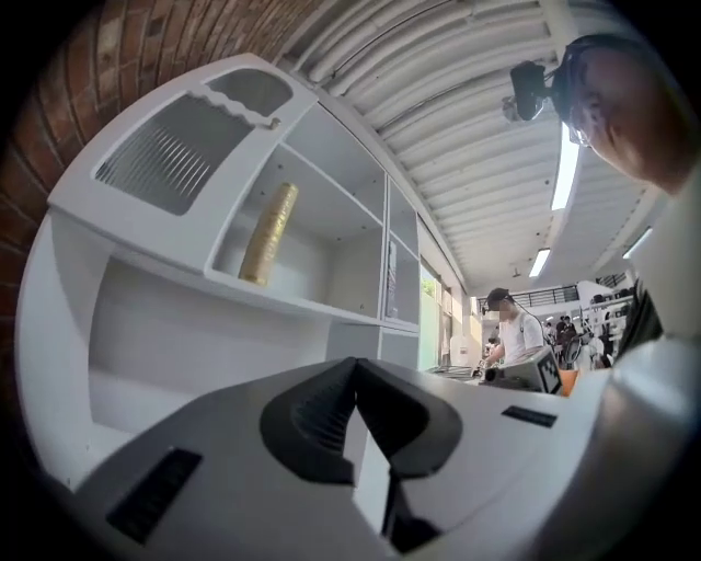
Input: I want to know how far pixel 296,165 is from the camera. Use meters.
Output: 0.340
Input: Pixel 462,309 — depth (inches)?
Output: 140.1
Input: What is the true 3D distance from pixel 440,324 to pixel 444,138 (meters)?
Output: 3.100
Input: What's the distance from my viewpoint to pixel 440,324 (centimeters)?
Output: 306.4
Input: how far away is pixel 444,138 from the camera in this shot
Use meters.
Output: 1.133
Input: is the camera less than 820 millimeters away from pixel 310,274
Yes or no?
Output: Yes.
